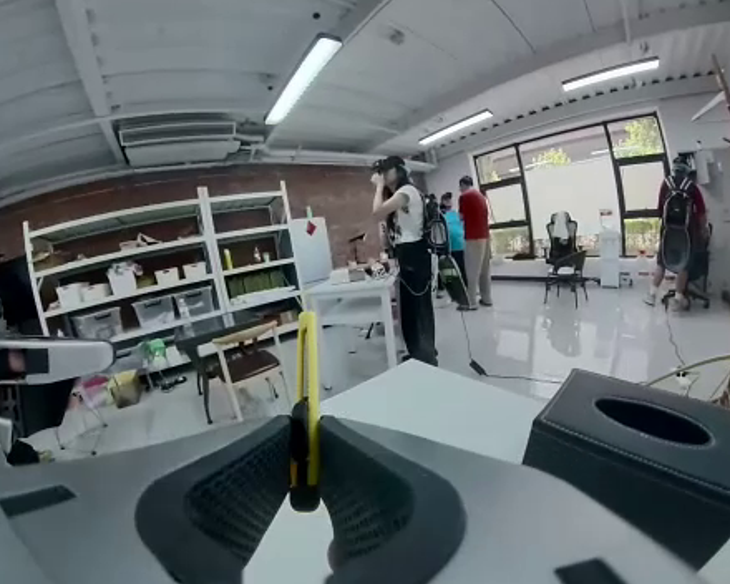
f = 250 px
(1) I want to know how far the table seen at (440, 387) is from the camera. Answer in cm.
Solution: Close to 43.7 centimetres.
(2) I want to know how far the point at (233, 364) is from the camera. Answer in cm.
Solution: Close to 145.2 centimetres.
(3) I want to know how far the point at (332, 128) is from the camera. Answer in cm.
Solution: Close to 341.6 centimetres.
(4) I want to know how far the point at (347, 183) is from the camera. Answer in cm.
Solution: Close to 423.8 centimetres.
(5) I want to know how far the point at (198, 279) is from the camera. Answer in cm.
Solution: Close to 228.7 centimetres.
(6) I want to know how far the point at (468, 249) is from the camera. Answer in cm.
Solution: Close to 329.3 centimetres.
